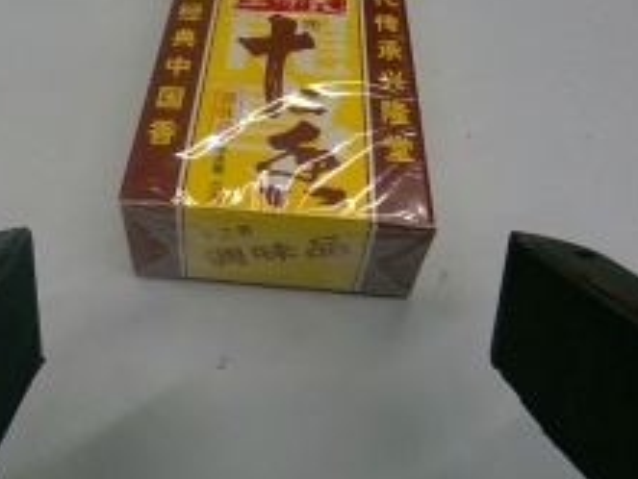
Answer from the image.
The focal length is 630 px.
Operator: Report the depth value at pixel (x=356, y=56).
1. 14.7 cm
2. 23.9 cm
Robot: 1
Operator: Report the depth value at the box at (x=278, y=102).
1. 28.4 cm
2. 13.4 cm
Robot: 2
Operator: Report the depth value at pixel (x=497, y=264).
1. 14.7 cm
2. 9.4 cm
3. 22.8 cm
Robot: 1
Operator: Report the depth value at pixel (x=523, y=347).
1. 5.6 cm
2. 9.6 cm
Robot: 2
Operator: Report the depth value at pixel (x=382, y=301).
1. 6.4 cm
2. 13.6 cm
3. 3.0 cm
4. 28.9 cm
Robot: 2
